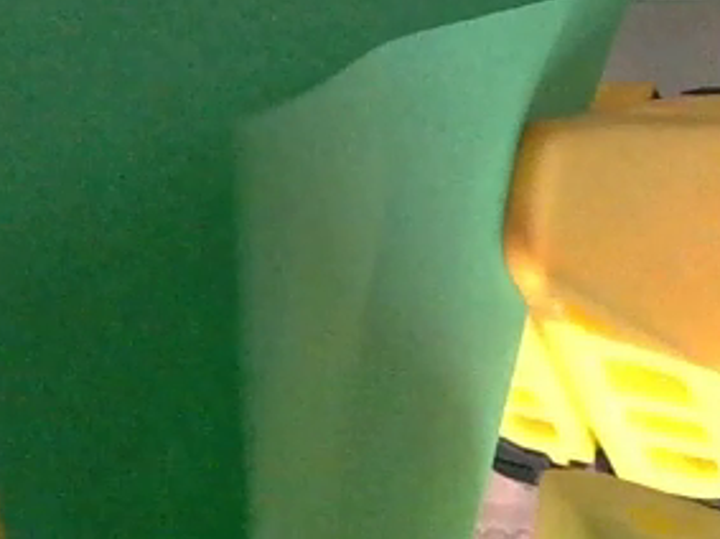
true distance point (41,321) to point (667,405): 7.7 cm
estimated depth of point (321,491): 8.4 cm
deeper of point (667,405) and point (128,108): point (667,405)
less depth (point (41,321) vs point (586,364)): point (41,321)
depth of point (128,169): 6.7 cm
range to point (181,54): 7.0 cm
